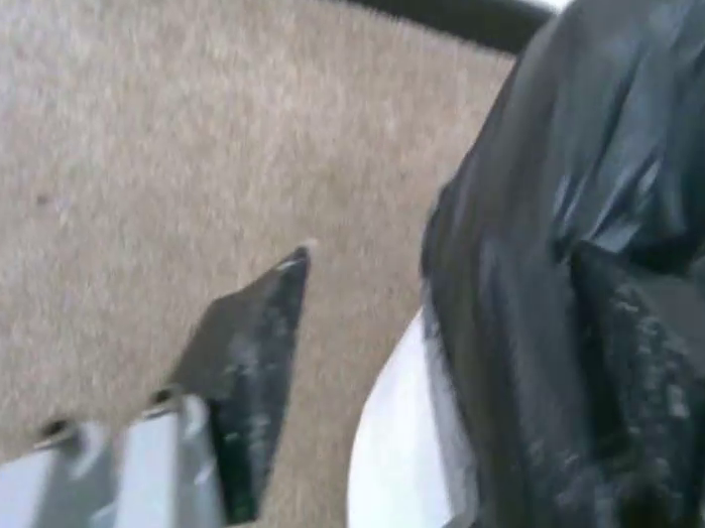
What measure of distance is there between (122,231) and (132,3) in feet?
0.529

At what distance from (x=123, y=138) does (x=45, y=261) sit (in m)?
0.088

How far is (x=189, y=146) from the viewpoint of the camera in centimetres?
40.3

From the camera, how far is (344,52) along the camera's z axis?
47.3 cm

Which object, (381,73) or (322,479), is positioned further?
(381,73)

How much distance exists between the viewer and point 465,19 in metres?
0.497

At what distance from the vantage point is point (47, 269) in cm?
34.7

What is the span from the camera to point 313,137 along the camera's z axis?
17.13 inches

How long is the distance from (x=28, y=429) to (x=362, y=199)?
0.851 feet

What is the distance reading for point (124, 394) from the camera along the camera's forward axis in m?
0.333

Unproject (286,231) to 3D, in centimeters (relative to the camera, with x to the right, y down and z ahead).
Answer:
(-5.1, -2.0, 40.0)

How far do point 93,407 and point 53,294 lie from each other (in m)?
0.064

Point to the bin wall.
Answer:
(393, 485)

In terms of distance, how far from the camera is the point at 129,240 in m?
0.366

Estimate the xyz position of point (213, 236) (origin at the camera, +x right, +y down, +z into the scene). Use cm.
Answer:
(-10.4, -1.6, 38.4)

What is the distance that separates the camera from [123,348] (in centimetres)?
34.3
